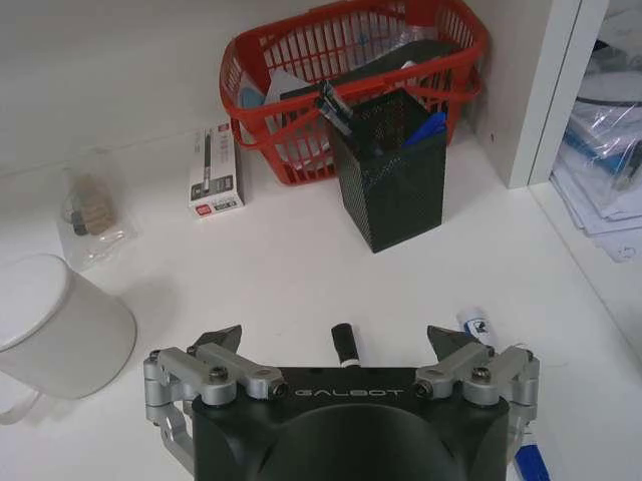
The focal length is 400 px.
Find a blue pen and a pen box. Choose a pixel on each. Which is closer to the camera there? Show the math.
Blue pen: pixel (529, 464), depth ≈ 23.2 cm
Pen box: pixel (213, 170), depth ≈ 45.7 cm
Compare the depths: 23.2 < 45.7
Answer: blue pen
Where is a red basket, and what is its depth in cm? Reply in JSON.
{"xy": [351, 70], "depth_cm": 47.7}
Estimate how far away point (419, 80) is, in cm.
35.2
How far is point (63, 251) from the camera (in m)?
0.453
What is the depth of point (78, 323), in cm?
30.0
